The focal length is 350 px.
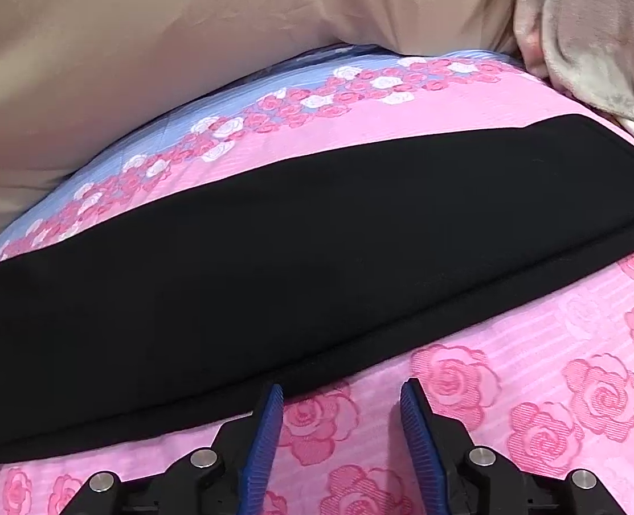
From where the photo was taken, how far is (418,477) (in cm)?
8.2

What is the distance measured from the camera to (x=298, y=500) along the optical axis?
0.102 meters

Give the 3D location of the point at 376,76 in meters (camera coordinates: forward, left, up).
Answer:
(0.407, -0.071, 0.236)

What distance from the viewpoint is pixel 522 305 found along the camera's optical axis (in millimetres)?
138

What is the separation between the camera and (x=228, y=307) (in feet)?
0.505

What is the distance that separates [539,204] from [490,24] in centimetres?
42.5

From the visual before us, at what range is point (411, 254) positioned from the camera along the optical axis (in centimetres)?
15.2

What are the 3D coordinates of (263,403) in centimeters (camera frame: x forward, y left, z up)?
(10.5, 1.8, -4.6)

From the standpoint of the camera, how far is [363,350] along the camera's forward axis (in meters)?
0.133

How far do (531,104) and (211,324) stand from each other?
0.364 meters

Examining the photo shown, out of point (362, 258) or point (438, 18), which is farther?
point (438, 18)

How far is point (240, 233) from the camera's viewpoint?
0.189 metres

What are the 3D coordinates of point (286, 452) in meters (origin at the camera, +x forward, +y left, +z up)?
(0.117, 0.013, -0.073)

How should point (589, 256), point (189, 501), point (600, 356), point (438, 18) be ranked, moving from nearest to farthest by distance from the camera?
point (189, 501) → point (600, 356) → point (589, 256) → point (438, 18)

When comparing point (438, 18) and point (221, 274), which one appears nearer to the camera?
point (221, 274)

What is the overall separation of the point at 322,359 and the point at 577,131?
0.248 m

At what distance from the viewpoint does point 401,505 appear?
0.304 feet

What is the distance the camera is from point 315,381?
0.132 metres

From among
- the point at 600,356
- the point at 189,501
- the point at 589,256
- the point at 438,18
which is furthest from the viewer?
the point at 438,18

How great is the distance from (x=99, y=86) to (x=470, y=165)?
439 millimetres

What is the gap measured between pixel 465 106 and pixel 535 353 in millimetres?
276

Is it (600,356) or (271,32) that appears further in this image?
(271,32)

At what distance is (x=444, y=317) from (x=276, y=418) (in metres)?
0.077
